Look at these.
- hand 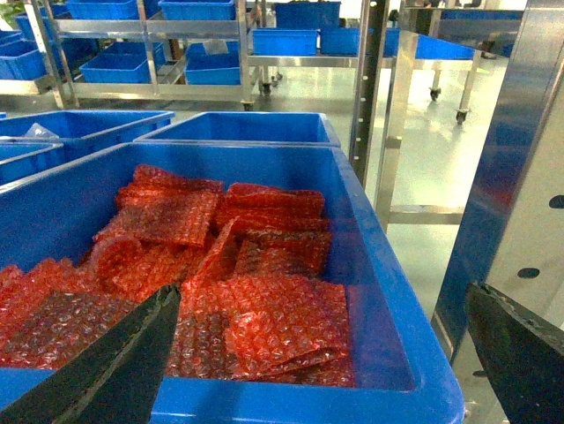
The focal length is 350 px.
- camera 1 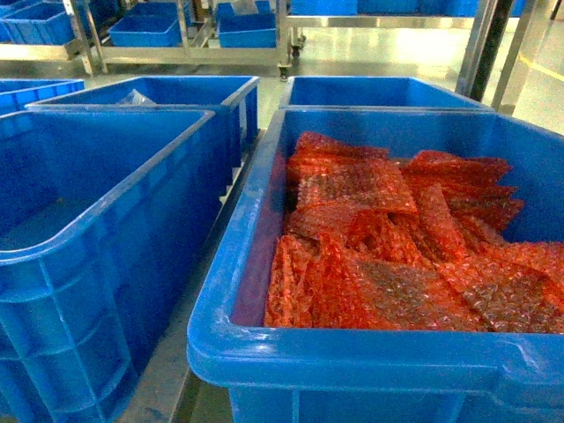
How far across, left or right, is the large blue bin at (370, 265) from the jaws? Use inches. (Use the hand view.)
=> 1.6 inches to the right
